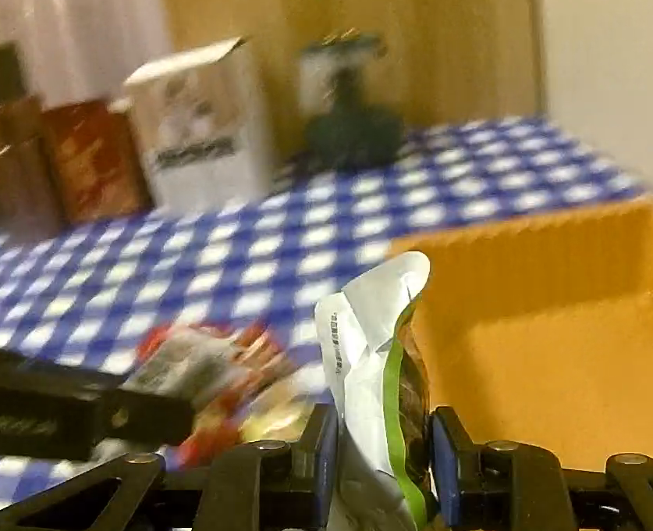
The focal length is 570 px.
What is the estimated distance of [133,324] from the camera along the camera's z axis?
51.4 centimetres

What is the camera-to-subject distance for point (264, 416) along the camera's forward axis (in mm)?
354

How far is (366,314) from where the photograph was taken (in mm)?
146

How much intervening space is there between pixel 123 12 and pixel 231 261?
1286mm

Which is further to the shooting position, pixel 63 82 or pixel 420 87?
pixel 63 82

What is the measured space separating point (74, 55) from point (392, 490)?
5.763 ft

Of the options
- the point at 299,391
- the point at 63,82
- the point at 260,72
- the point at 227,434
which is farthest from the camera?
the point at 63,82

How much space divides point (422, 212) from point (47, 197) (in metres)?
0.511

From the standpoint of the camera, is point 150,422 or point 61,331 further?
point 61,331

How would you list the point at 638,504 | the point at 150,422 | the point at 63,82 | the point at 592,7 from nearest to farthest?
1. the point at 638,504
2. the point at 150,422
3. the point at 592,7
4. the point at 63,82

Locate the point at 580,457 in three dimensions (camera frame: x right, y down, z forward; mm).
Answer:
(135, 104, 282)

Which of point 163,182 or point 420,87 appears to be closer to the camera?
point 163,182

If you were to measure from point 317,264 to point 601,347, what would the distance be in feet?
0.889

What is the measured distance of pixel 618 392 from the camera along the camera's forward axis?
31.8 cm

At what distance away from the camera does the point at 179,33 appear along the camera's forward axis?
0.748 m

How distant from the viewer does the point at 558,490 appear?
0.250 feet

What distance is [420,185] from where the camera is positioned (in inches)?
25.92

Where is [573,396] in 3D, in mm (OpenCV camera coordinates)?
(149, 79, 325)

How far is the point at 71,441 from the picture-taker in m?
0.133

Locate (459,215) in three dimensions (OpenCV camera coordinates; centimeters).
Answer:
(13.2, -5.1, 57.5)

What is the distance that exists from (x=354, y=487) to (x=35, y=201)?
751 millimetres

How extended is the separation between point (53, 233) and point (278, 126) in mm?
353

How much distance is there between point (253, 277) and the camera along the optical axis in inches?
21.50
